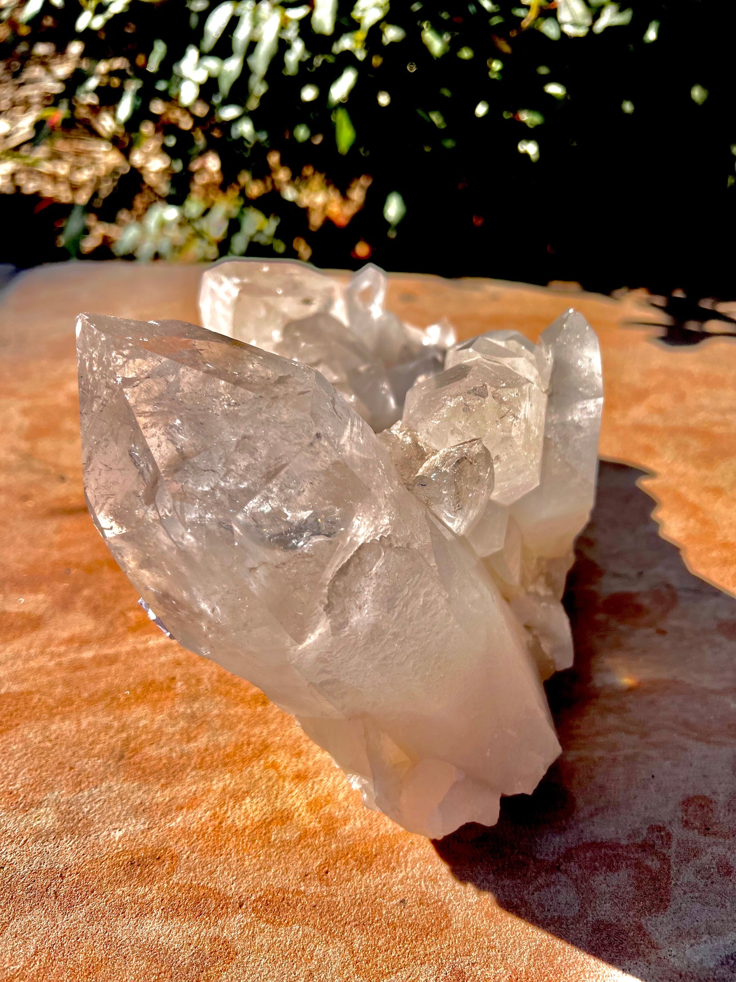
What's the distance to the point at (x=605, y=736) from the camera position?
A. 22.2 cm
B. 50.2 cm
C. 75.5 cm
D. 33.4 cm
D

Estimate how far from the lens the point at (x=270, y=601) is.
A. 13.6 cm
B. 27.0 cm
B

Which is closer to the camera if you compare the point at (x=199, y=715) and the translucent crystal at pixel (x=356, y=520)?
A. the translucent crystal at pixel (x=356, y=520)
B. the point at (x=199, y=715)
A

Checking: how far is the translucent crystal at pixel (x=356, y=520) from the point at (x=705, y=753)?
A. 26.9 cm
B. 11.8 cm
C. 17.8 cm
B

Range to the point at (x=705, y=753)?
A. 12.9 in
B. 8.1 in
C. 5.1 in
A

